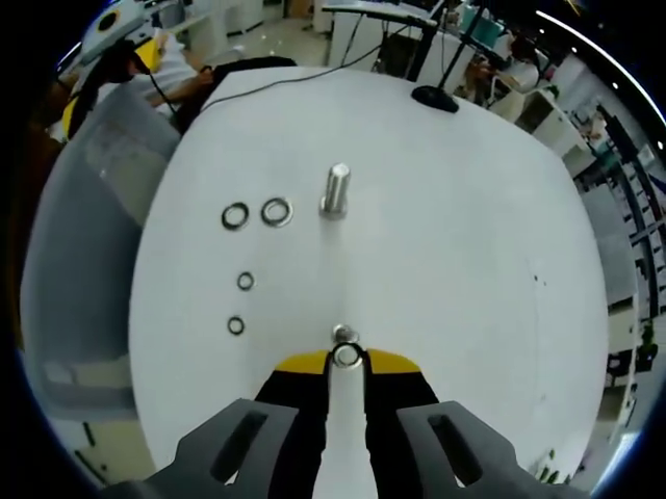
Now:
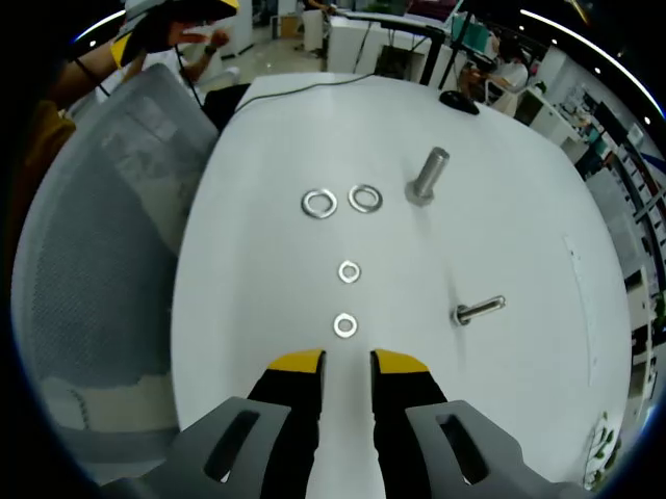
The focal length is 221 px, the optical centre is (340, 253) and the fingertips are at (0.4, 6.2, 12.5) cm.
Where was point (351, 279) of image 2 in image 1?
[246, 287]
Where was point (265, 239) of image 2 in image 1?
[191, 247]
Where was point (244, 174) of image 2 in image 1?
[187, 184]
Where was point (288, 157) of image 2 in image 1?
[224, 168]
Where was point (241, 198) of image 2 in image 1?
[181, 208]
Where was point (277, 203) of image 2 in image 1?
[203, 215]
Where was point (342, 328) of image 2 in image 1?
[235, 329]
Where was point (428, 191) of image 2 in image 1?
[338, 207]
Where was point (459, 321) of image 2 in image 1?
[337, 342]
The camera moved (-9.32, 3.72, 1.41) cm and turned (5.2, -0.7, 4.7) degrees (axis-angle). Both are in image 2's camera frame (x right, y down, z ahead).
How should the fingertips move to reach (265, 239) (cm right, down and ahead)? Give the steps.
In image 1: (191, 247)
Lens distortion: too large to triangulate
Depth ~ 19.1 cm
Right of the camera ~ -6.7 cm
Down from the camera ~ -1.3 cm
Offset = (right, down, depth) - fingertips = (-6.7, -1.3, 19.1) - (0.4, 6.2, 12.5) = (-7.1, -7.5, 6.6) cm
Would closing now pinch that exact spot? no
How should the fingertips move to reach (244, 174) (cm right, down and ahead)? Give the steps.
In image 1: (187, 184)
Lens distortion: too large to triangulate
Depth ~ 22.3 cm
Right of the camera ~ -11.0 cm
Down from the camera ~ -9.1 cm
Offset = (right, down, depth) - fingertips = (-11.0, -9.1, 22.3) - (0.4, 6.2, 12.5) = (-11.4, -15.3, 9.8) cm
Would closing now pinch that exact spot? no
